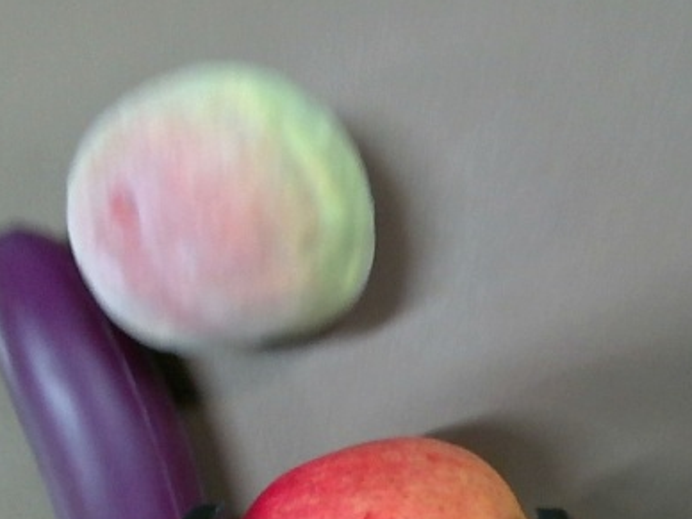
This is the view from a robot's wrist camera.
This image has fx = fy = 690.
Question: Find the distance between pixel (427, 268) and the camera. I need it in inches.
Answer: The camera depth at pixel (427, 268) is 8.4 inches.

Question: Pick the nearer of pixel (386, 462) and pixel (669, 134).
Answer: The nearer to the camera, of pixel (386, 462) and pixel (669, 134), is pixel (386, 462).

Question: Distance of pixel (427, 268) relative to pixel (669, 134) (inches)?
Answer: From pixel (669, 134) to pixel (427, 268) it is 3.2 inches.

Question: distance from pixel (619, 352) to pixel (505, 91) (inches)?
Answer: From pixel (619, 352) to pixel (505, 91) it is 3.4 inches.

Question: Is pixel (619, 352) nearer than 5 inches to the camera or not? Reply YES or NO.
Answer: NO

